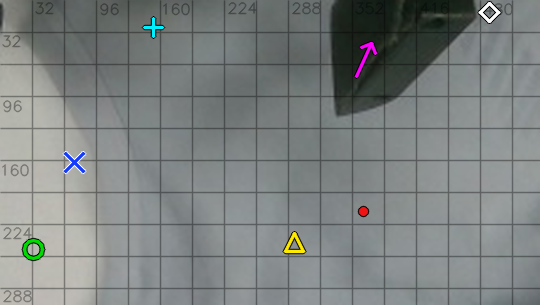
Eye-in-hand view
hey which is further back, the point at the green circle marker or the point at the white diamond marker the point at the green circle marker
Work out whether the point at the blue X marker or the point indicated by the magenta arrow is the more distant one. the point at the blue X marker
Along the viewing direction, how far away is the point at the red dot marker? 0.203 m
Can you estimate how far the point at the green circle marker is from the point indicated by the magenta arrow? 0.169 m
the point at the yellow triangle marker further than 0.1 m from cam yes
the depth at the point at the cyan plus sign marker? 0.151 m
